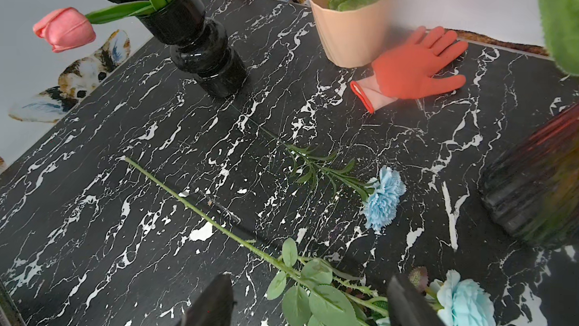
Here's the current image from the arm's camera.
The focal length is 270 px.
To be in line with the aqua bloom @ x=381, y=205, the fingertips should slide 8.2 cm right.
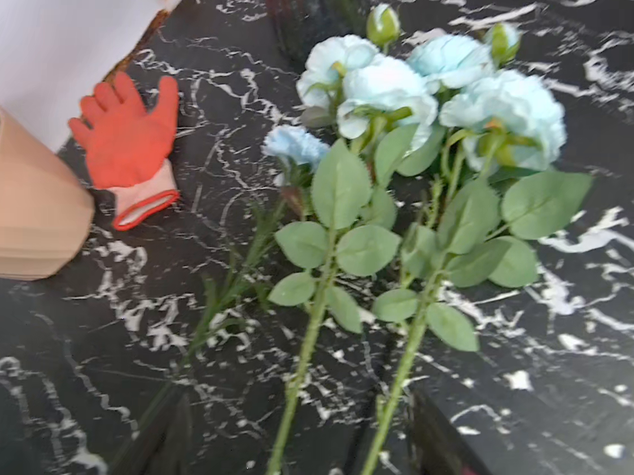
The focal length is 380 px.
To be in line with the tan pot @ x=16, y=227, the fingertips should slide 23.3 cm left.
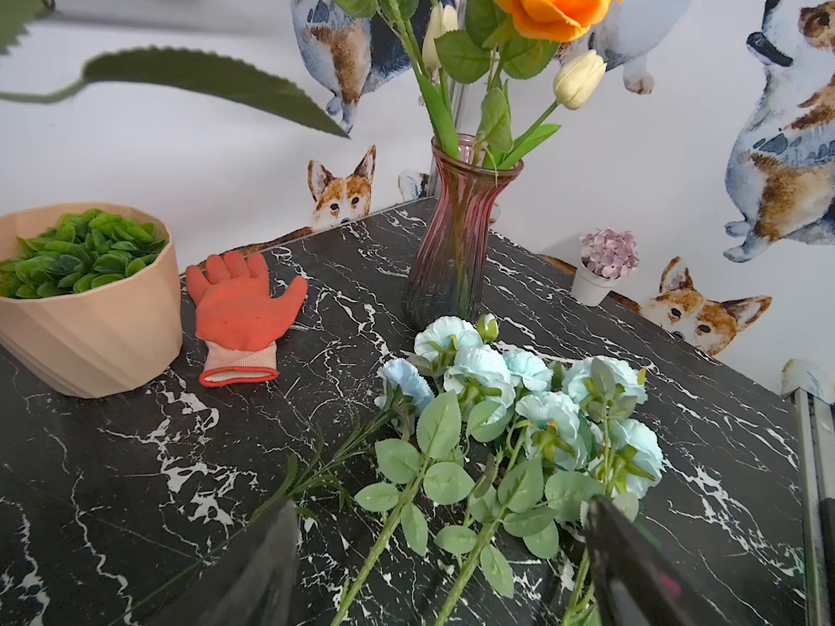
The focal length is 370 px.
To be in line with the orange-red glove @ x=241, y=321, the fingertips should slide 21.9 cm left.
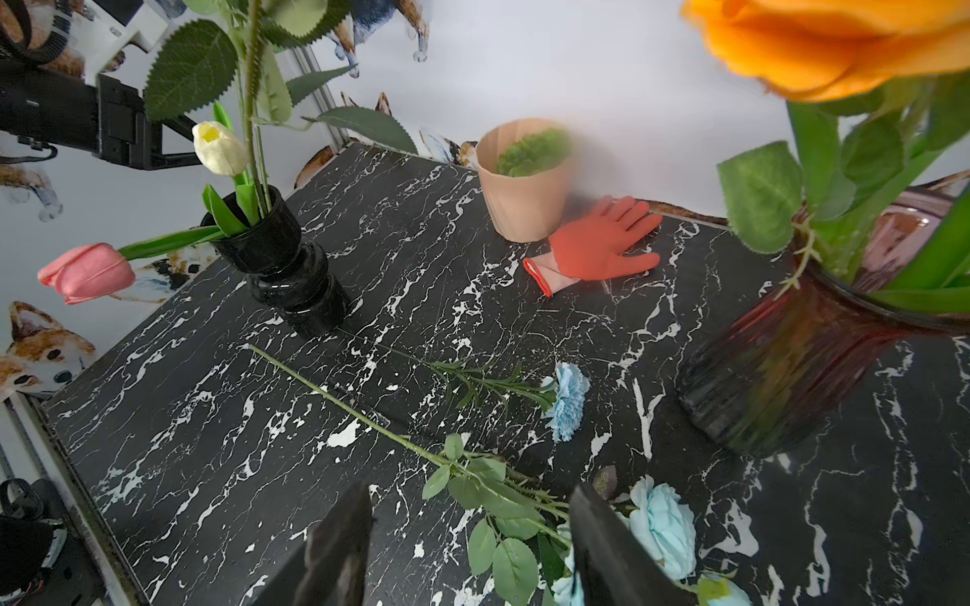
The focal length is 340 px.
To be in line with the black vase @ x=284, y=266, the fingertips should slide 22.5 cm left.
